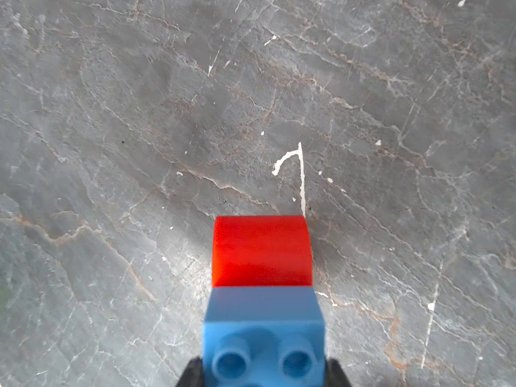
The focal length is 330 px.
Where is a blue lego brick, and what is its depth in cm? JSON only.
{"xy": [265, 326], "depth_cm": 8.0}
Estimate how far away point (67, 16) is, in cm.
23.9
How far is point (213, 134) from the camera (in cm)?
21.6
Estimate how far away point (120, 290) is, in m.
0.248
